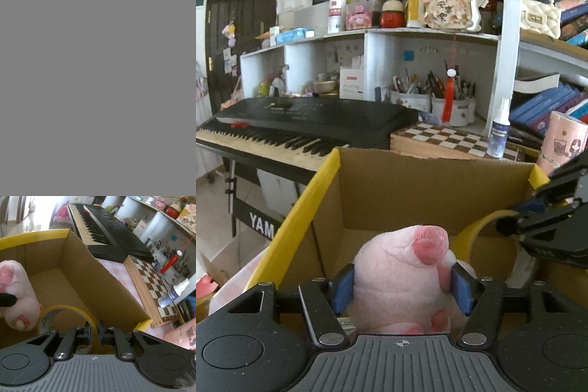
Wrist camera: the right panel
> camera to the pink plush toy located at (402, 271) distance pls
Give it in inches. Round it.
5
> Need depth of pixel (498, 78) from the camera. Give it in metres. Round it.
0.47
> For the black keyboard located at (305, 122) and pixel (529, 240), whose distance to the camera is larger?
black keyboard located at (305, 122)
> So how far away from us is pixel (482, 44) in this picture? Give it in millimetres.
661
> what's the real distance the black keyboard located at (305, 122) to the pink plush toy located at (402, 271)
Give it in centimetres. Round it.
62
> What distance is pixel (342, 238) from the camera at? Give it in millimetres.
308
